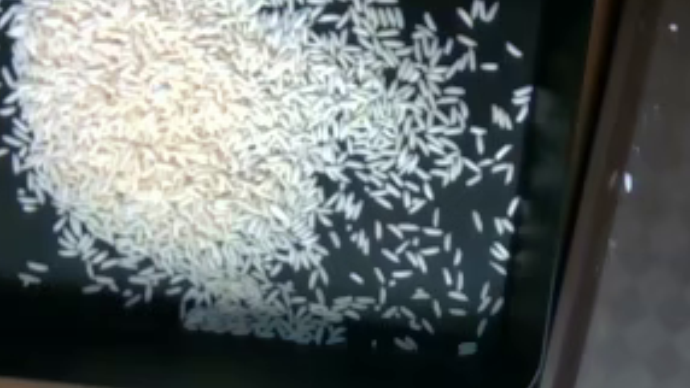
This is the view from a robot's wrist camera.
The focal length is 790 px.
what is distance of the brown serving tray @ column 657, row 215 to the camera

Measured from the camera, the brown serving tray @ column 657, row 215 is 9.9 in away.

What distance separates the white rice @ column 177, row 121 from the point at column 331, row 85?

Straight-line distance, the white rice @ column 177, row 121 to the point at column 331, row 85: 2.0 in.

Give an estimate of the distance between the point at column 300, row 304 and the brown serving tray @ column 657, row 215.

Taking depth into account, the point at column 300, row 304 and the brown serving tray @ column 657, row 215 are 4.9 in apart.

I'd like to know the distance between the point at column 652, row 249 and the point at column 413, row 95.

The direct distance between the point at column 652, row 249 and the point at column 413, row 95 works out to 3.7 in.

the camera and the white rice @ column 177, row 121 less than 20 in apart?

yes

